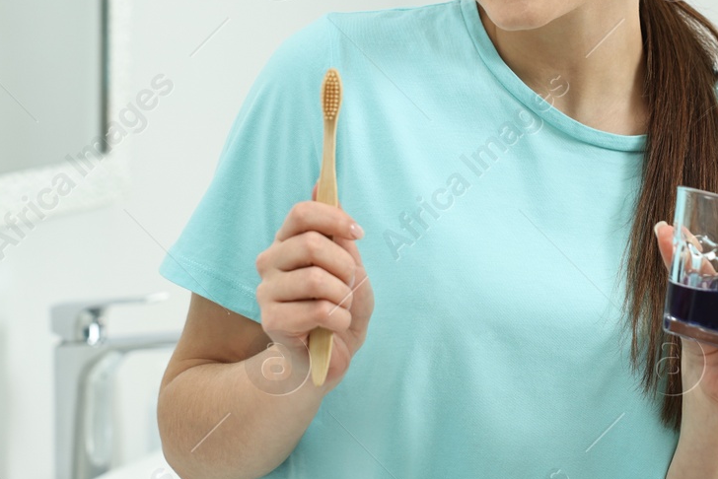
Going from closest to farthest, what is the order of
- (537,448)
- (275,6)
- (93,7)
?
(537,448) < (93,7) < (275,6)

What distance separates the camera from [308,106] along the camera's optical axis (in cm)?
91

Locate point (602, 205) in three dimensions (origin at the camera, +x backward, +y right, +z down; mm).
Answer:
(-945, 171, -24)

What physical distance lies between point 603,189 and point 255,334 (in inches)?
10.3

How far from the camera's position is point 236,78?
170 cm

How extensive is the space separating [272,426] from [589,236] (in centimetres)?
25

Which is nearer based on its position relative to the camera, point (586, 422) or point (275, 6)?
point (586, 422)

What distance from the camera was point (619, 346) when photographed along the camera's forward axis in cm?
92

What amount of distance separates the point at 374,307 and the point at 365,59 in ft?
0.58

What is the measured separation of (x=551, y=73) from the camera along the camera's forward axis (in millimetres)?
971

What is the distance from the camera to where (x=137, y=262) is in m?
1.55

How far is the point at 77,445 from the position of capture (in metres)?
1.37

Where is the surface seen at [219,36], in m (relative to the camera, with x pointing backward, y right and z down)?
(-1.64, -0.17, -0.24)

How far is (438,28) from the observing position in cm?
98

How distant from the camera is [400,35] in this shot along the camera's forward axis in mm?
962

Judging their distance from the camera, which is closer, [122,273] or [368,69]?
[368,69]

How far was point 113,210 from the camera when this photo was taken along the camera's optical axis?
1.50m

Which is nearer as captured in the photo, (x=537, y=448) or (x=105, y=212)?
(x=537, y=448)

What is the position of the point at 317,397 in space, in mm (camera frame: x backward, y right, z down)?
(-839, -25, 96)

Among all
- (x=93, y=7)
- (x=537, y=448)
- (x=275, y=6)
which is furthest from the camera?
(x=275, y=6)

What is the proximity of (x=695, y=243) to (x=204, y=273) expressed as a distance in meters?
0.32

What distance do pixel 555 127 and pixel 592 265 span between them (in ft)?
0.33

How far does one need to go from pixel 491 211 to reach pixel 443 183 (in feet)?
0.13
